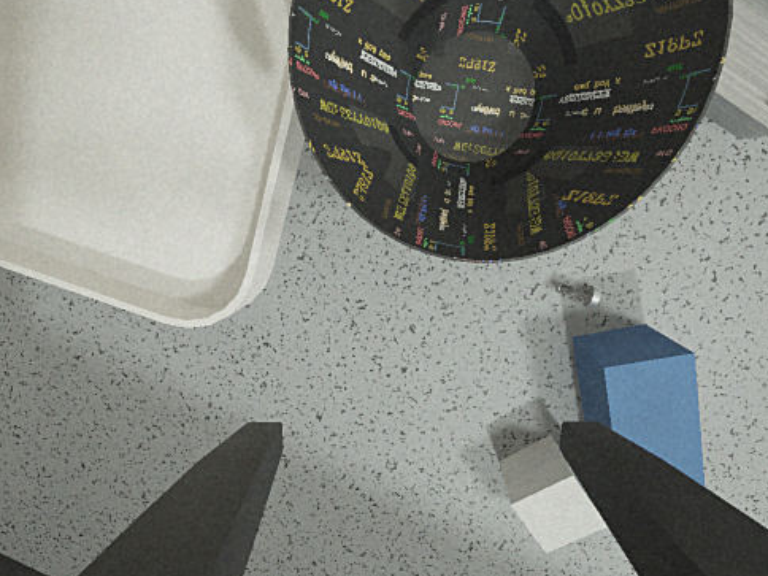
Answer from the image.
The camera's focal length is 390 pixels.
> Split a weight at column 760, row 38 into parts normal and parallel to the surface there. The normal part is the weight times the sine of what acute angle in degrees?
90
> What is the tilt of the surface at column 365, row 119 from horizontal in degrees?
58
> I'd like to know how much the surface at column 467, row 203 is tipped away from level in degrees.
57
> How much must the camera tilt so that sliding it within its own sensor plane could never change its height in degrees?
14
